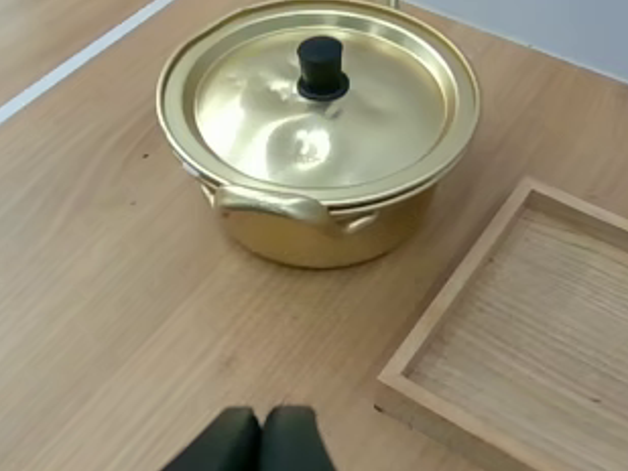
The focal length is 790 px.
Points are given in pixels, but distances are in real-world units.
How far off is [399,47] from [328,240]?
133 mm

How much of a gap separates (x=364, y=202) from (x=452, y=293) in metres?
0.07

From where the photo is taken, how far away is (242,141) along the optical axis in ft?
1.30

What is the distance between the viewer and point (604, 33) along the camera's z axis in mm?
520

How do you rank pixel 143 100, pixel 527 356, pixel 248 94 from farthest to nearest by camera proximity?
pixel 143 100
pixel 248 94
pixel 527 356

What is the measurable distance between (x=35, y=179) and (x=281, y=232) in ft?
0.58

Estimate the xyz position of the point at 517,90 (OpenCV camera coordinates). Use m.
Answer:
(0.139, -0.099, 0.530)

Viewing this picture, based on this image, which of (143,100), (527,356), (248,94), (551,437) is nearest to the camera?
(551,437)

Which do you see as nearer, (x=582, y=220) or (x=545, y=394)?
(x=545, y=394)

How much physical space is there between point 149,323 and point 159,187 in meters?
0.10

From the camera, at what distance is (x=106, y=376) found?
39.2 cm

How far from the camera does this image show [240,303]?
419 mm

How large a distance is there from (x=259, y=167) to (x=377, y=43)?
12.2 centimetres

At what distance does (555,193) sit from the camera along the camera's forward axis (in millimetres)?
433

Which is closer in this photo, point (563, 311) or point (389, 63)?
point (563, 311)

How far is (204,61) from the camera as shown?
438mm

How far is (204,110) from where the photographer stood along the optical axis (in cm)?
41.5

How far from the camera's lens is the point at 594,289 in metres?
0.41

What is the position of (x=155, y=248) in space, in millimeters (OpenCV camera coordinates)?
(-88, 7, 445)

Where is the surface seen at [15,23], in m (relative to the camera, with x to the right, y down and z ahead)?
(-0.220, -0.157, 0.589)

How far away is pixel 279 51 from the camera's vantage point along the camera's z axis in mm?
443

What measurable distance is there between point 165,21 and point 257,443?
52.8 cm

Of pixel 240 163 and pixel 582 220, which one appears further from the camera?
pixel 582 220
